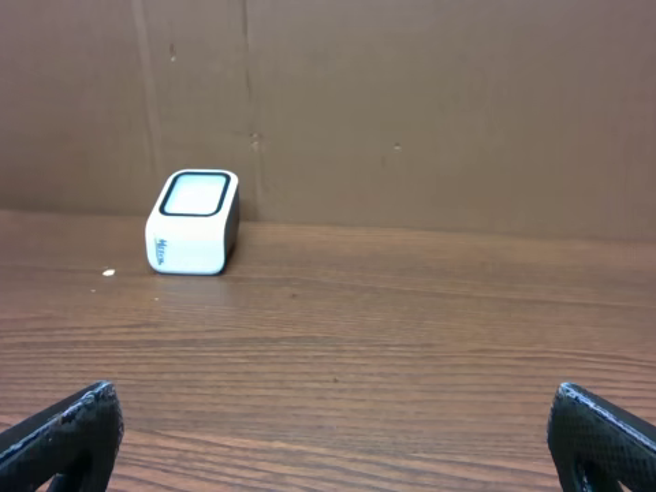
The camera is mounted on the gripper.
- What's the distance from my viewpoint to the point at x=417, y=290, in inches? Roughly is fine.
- 19 inches
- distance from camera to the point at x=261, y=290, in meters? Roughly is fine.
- 0.48 meters
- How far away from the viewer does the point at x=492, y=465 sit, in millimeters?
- 287 millimeters
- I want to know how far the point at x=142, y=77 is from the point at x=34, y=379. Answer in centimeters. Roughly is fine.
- 41 centimeters
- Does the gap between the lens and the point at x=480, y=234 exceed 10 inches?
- Yes
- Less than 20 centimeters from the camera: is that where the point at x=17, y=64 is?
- No
